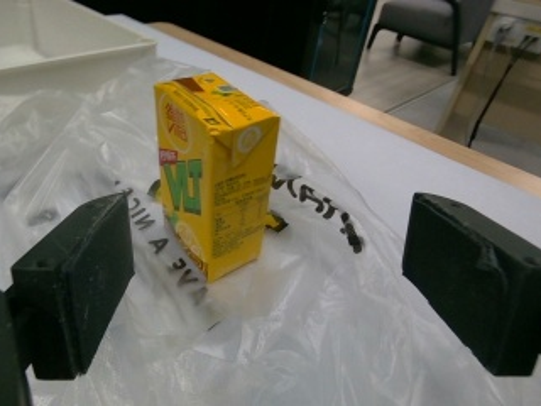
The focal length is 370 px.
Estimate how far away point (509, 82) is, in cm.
124.9
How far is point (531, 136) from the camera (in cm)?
125.2
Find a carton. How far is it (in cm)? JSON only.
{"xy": [217, 173], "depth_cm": 18.1}
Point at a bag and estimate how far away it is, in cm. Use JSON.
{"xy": [288, 337], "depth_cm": 20.2}
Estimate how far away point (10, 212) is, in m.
0.250
